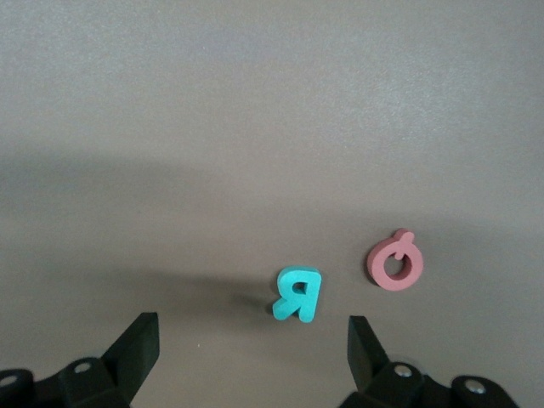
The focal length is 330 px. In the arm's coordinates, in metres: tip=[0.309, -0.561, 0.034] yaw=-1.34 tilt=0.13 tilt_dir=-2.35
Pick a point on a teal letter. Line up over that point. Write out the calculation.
Teal letter: pixel (297, 299)
Going straight down, the gripper lands at: (253, 293)
Error right in the image: about 0.027 m
Error up in the image: about -0.001 m
Image right, in the arm's axes = (cos(yaw), sin(yaw)) = (cos(-1.34), sin(-1.34)) = (0.229, -0.973)
Image up, in the arm's axes = (-sin(yaw), cos(yaw)) = (0.973, 0.229)
Move = error right * image right + error up * image up = 0.027 * (0.229, -0.973) + (-0.001) * (0.973, 0.229) = (0.005, -0.026) m
Target = tip + move = (0.309, -0.561) + (0.005, -0.026) = (0.314, -0.587) m
Length of the move = sqrt(0.005^2 + (-0.026)^2) = 0.026 m
Lined up to begin with (within 0.02 m)? 0.026 >= 0.02, so no
